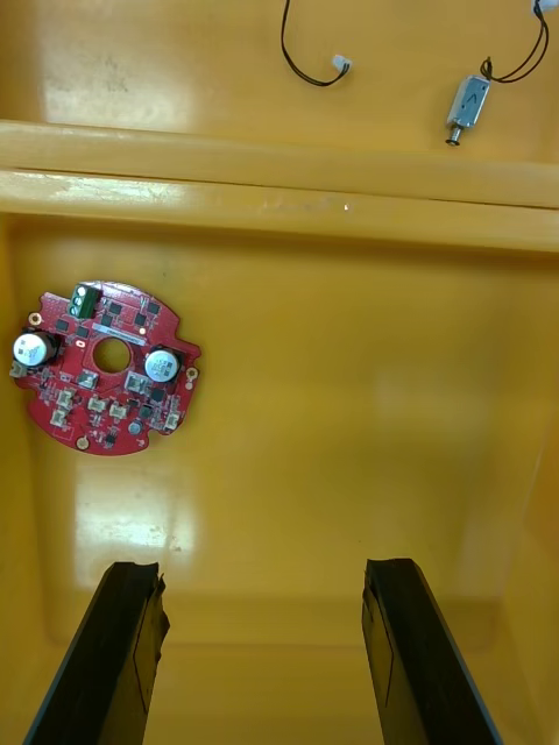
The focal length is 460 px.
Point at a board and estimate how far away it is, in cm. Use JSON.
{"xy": [104, 368], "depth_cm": 24.3}
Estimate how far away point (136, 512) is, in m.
0.274
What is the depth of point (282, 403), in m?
0.256
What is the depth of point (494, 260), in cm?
23.7
